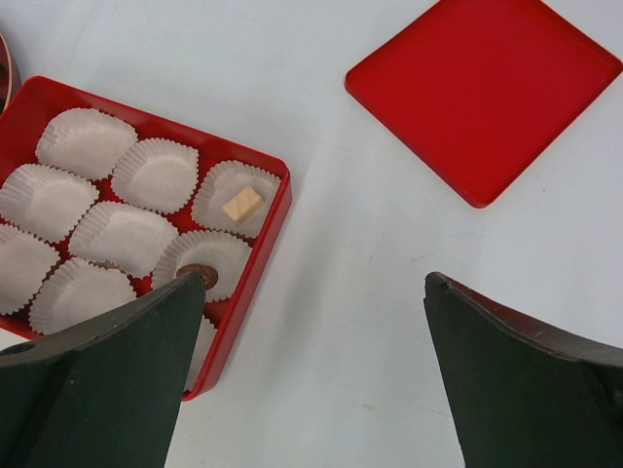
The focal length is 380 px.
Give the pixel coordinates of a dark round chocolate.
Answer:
(209, 273)

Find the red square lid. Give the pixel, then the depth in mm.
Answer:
[484, 90], 407 mm

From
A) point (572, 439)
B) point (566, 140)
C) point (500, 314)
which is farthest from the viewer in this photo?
point (566, 140)

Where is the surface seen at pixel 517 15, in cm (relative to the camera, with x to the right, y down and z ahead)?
(23.4, -25.6, 43.6)

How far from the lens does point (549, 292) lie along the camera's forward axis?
0.350 meters

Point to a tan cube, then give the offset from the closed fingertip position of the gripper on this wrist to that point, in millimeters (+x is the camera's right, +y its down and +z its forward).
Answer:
(241,204), offset (-67, -46, 200)

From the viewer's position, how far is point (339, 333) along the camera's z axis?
0.337 meters

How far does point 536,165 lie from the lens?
385mm

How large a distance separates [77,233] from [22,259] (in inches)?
2.03

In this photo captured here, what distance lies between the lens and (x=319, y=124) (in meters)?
0.394

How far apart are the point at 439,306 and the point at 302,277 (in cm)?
22.6

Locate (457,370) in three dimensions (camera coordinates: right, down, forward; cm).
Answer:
(4.3, 4.1, 11.5)

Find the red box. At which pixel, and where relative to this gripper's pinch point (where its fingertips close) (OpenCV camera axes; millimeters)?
(261,255), offset (-44, -1, 169)

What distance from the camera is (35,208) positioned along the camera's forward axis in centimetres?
33.9

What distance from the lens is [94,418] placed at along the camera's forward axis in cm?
7.7

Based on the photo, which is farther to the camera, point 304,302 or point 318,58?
point 318,58

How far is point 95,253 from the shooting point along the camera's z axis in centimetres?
34.0

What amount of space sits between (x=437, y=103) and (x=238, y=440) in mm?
375

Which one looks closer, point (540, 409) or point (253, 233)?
point (540, 409)

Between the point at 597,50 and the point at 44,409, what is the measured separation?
55.8 cm

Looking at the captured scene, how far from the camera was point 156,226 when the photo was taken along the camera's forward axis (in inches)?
13.48
